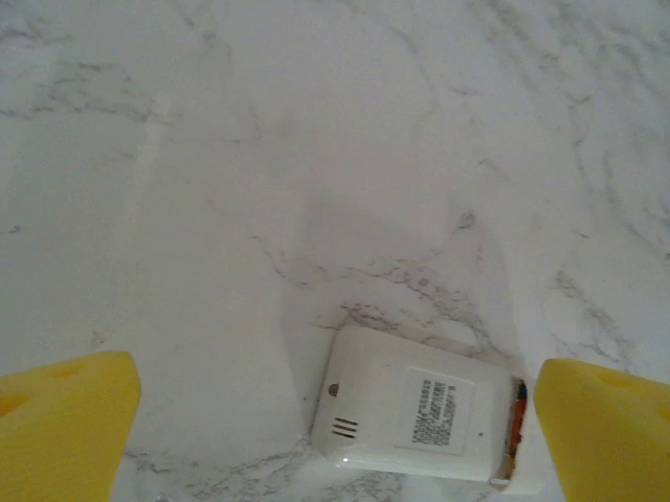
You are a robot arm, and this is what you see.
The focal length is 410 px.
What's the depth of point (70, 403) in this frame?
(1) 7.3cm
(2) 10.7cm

1

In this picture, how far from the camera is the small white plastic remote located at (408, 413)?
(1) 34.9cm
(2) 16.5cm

2

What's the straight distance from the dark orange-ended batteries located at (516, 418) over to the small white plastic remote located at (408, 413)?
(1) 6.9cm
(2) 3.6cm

1

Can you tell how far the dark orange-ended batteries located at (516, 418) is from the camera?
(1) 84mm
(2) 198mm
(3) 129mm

2

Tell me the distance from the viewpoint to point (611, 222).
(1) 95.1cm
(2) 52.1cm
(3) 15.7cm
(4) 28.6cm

4

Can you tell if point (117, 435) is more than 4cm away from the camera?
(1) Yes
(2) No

1

